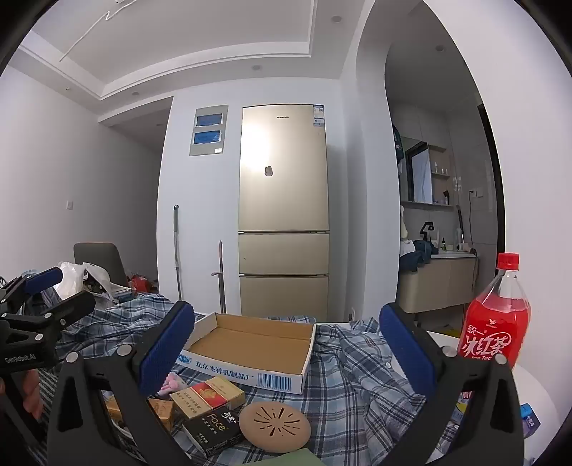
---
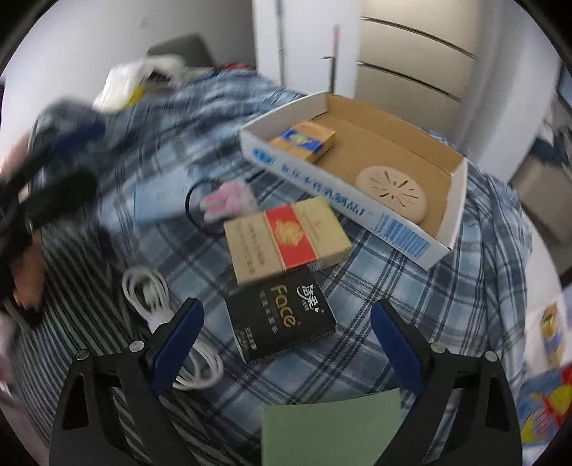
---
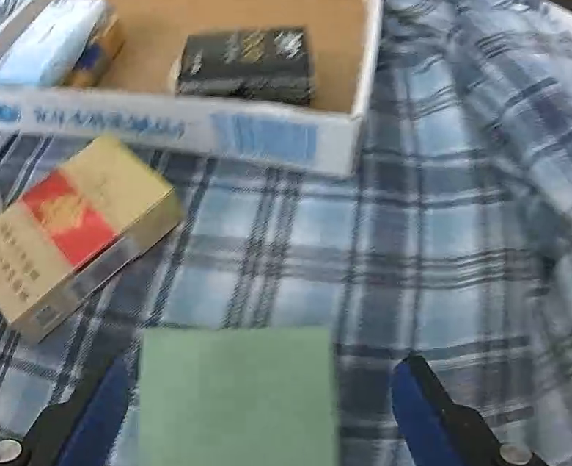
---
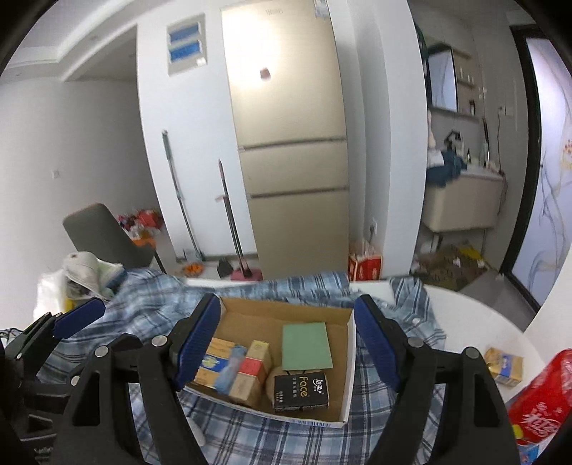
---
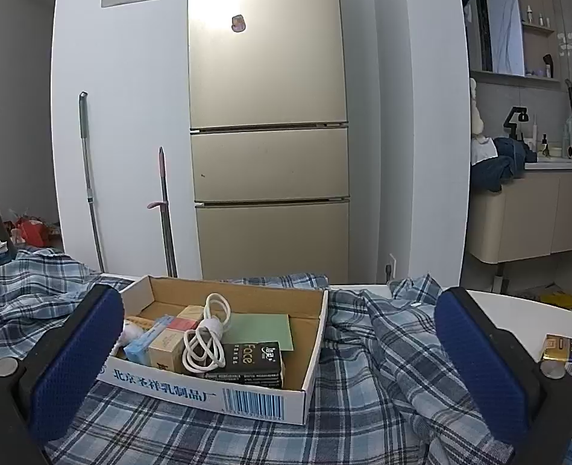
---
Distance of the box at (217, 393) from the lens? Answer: 0.28 metres
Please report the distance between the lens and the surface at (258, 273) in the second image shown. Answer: 0.15 metres
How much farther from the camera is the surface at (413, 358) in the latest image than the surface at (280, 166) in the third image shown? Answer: 0.08 metres
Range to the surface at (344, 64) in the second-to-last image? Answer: 1.14 metres
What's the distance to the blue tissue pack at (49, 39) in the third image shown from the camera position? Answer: 0.21 metres
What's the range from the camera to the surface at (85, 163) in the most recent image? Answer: 1.69 metres
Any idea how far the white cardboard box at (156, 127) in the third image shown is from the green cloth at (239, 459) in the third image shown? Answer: 0.15 metres
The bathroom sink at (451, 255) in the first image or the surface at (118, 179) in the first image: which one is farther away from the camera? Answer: The surface at (118, 179) in the first image
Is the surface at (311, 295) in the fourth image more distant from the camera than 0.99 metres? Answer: No
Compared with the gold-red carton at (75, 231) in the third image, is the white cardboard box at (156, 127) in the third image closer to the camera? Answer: No
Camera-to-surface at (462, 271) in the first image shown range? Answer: 1.27 metres
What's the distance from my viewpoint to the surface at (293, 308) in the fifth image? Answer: 0.45 metres
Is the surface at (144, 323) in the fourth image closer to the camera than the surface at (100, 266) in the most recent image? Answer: Yes
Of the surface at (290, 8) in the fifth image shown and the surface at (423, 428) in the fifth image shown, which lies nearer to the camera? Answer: The surface at (423, 428) in the fifth image shown
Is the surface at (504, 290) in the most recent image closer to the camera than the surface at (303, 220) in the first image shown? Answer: No
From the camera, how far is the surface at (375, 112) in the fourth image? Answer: 1.10 metres
